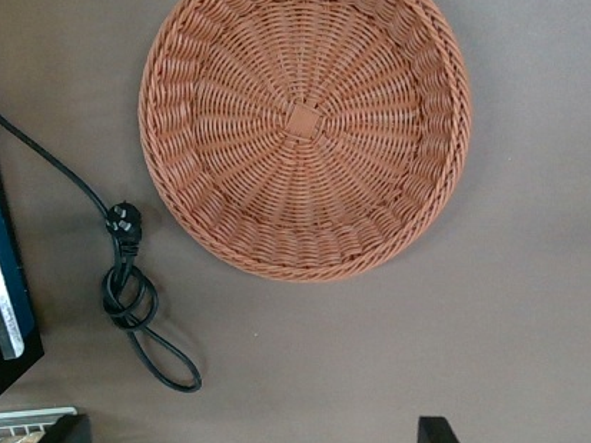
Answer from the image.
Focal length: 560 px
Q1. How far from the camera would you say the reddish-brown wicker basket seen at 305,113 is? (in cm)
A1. 52.5

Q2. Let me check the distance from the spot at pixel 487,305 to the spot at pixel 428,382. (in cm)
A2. 10.9

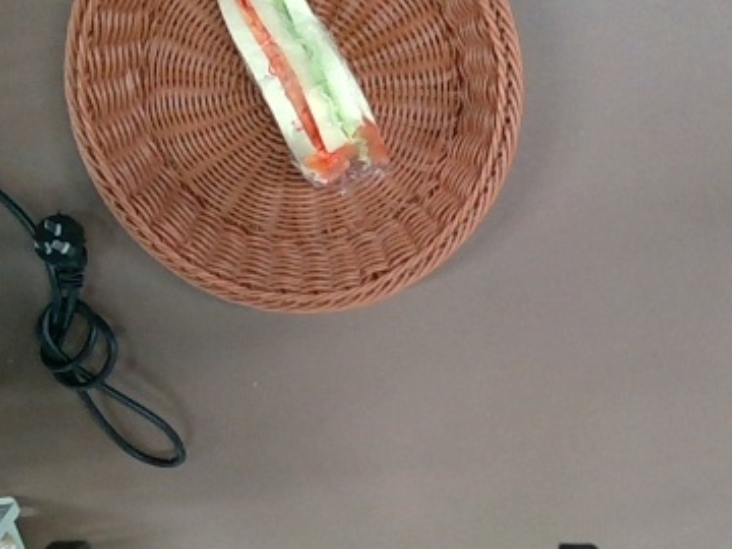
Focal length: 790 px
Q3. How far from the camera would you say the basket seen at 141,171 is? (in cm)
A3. 55.2

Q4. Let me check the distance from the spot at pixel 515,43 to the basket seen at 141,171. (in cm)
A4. 26.5

